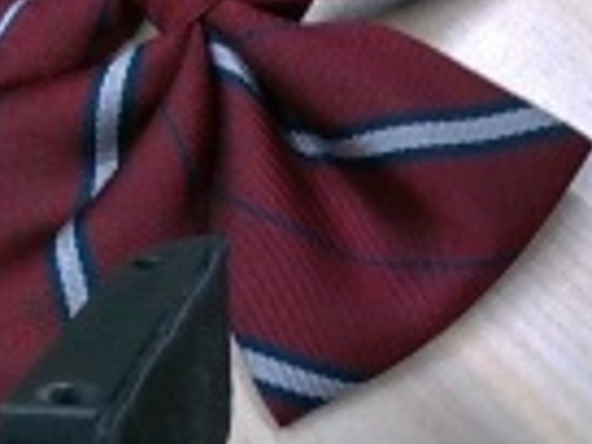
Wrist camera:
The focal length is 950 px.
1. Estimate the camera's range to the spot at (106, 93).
0.148 m
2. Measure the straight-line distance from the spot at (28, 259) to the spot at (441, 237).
0.062 m
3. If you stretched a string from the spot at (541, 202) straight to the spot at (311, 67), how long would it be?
0.038 m
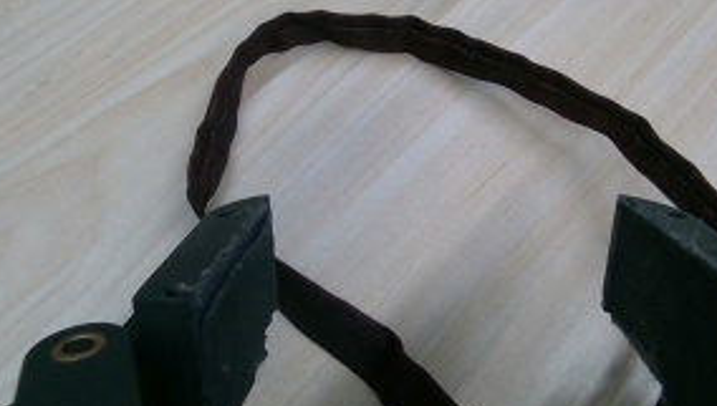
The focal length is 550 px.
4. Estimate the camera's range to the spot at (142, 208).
0.158 m
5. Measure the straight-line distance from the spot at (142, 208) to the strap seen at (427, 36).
0.100 m
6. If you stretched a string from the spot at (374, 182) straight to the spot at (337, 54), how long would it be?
0.047 m
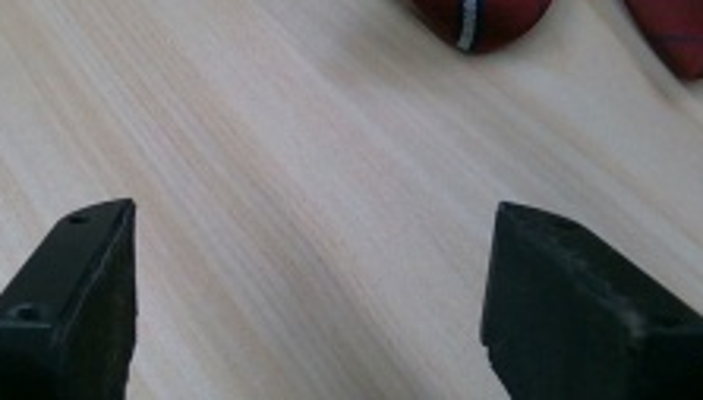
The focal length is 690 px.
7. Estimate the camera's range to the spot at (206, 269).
0.167 m
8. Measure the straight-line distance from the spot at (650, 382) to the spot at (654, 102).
0.126 m
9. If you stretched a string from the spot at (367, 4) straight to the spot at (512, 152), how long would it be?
0.058 m
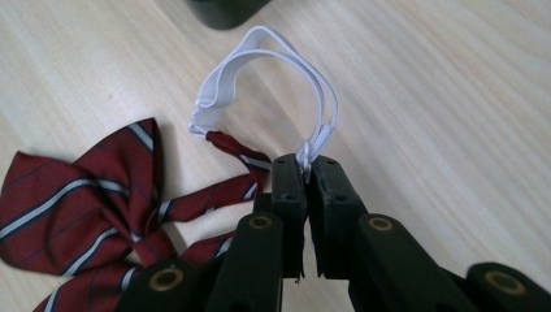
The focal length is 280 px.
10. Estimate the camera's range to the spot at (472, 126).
0.148 m
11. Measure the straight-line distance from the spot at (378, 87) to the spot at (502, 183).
0.081 m
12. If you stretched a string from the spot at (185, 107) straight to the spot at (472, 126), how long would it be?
0.155 m
